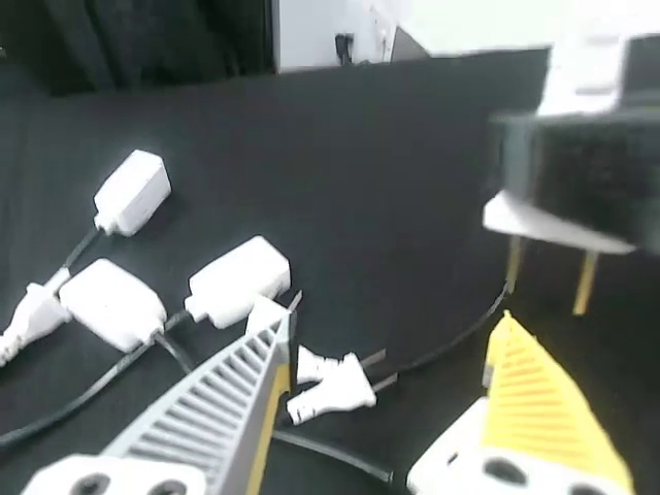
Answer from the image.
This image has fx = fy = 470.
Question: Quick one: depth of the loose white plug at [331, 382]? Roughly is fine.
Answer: About 225 millimetres

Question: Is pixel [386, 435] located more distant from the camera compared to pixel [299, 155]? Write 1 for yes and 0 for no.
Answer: 0

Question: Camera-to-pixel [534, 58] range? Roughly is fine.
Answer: About 464 millimetres

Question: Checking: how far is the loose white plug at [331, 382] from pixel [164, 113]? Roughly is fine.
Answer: About 262 millimetres

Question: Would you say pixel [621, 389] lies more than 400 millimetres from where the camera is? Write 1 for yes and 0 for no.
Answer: 0

